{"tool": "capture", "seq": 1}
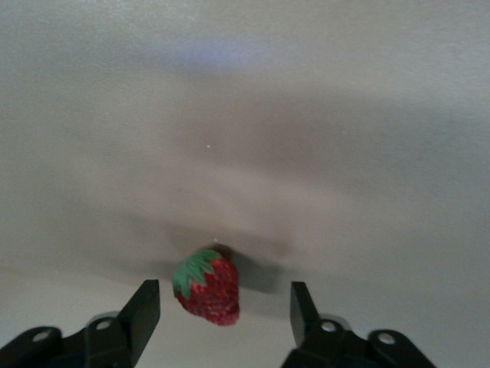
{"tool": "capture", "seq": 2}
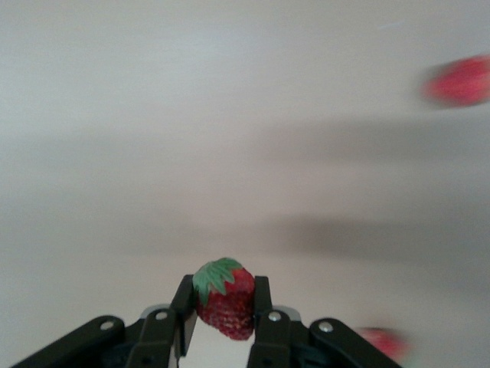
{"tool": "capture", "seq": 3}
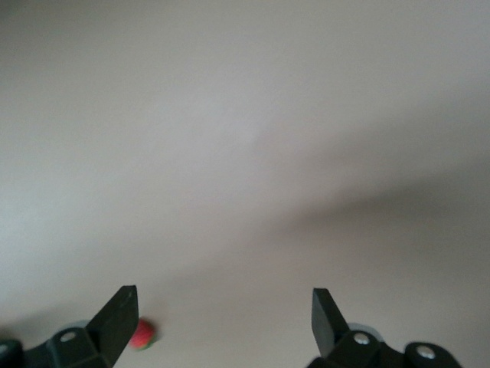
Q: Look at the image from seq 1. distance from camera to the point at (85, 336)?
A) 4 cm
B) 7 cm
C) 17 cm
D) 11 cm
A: D) 11 cm
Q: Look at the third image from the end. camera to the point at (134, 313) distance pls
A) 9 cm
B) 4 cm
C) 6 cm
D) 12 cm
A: D) 12 cm
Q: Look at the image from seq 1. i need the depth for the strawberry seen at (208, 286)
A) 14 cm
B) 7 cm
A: A) 14 cm
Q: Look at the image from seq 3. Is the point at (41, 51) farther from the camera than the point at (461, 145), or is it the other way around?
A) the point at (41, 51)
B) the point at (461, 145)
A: A) the point at (41, 51)
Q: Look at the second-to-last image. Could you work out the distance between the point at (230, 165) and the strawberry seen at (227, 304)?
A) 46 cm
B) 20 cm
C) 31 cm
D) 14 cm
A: D) 14 cm
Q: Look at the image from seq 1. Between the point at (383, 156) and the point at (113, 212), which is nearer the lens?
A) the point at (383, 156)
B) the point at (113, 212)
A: A) the point at (383, 156)
